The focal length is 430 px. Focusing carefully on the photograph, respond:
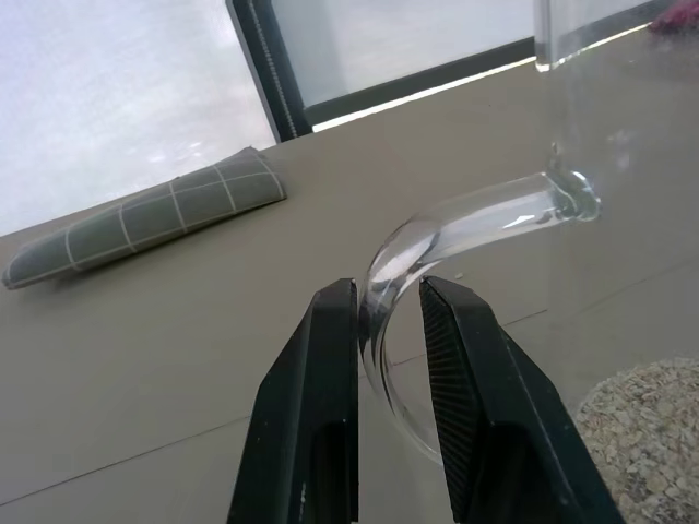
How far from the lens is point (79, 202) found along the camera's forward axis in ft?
2.153

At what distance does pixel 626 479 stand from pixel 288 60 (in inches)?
25.94

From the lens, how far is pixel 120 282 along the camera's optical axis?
1.043ft

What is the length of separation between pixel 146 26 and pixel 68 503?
2.095ft

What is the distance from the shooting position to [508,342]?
7.0 cm

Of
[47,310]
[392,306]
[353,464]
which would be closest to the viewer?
[353,464]

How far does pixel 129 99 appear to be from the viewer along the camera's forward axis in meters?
0.623

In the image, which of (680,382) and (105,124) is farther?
(105,124)

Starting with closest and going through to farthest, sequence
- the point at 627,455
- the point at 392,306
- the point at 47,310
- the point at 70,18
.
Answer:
1. the point at 392,306
2. the point at 627,455
3. the point at 47,310
4. the point at 70,18

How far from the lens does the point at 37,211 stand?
64.6cm

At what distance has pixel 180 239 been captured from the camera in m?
0.355

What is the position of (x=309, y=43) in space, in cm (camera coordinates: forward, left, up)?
(64.0, 6.2, 33.4)

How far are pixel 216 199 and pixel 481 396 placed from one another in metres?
0.323

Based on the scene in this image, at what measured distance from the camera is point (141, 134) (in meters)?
0.643

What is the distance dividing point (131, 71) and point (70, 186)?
198 mm

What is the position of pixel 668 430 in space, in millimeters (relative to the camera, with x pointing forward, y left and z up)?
(117, -88, -46)

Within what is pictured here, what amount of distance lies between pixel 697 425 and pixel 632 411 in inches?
0.58

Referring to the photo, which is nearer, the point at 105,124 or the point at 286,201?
the point at 286,201

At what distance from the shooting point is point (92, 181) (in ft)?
2.134

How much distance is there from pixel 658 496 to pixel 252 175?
335 millimetres

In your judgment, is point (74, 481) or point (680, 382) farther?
point (74, 481)

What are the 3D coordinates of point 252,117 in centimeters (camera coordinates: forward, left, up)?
(67.2, 15.4, 23.2)

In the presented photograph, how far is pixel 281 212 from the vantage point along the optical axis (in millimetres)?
347
